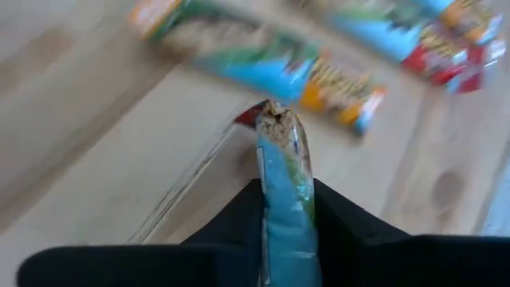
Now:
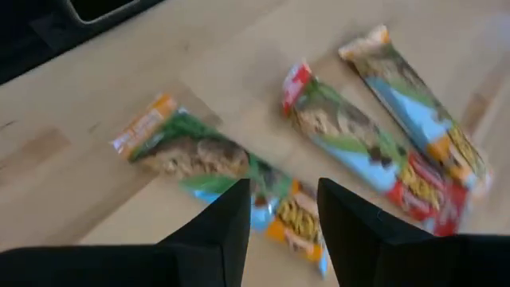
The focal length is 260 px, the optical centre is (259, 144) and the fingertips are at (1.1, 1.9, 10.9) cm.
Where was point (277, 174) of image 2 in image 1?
[303, 42]
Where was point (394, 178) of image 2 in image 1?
[415, 42]
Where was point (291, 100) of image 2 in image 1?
out of view
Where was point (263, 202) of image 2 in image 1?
[295, 67]
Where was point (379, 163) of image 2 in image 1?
[398, 29]
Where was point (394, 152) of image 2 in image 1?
[413, 16]
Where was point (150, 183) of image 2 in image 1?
[172, 70]
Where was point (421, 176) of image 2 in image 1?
[441, 38]
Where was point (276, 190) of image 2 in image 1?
[306, 56]
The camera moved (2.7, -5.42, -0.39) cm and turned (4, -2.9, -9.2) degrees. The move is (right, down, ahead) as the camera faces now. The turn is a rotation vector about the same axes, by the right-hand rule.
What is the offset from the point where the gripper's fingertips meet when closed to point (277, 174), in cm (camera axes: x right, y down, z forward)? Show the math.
Match in image 1: (303, 42)
Lens distortion: small
Corrected for the turn = (303, 42) rotated by (-4, 2.9, 9.2) degrees = (330, 71)
Disparity in y = 71 - 174 = -103 px
Pixels from centre = 71 - 144 = -73 px
Depth = (focal length · move down - pixels from centre · move ahead) / disparity = (260 · (-5.42) - (-73) · (-0.39)) / (-103) = (-1409.2 - 28.47) / (-103) = -1437.67 / (-103) = 14.0 cm
Right of the camera = (x - centre x) · depth / focal length = (277 - 259) · 14.0 / 260 = 1.0 cm
Down from the camera = (y - centre y) · depth / focal length = (174 - 144) · 14.0 / 260 = 1.6 cm
Offset = (right, down, depth) - fingertips = (1.0, 1.6, 14.0) - (1.1, 1.9, 10.9) = (-0.1, -0.3, 3.1) cm
Between the fingers? no
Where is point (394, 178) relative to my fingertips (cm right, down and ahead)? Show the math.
Match in image 1: (415, 42)
Lens distortion: small
Corrected for the turn = (415, 42) rotated by (-4, 2.9, 9.2) degrees = (443, 87)
Disparity in y = 87 - 178 = -91 px
Pixels from centre = 87 - 144 = -57 px
Depth = (focal length · move down - pixels from centre · move ahead) / disparity = (260 · (-5.42) - (-57) · (-0.39)) / (-91) = (-1409.2 - 22.23) / (-91) = -1431.43 / (-91) = 15.7 cm
Right of the camera ≈ 8.3 cm
Down from the camera ≈ 2.1 cm
Offset = (right, down, depth) - fingertips = (8.3, 2.1, 15.7) - (1.1, 1.9, 10.9) = (7.2, 0.2, 4.8) cm
Between the fingers? no
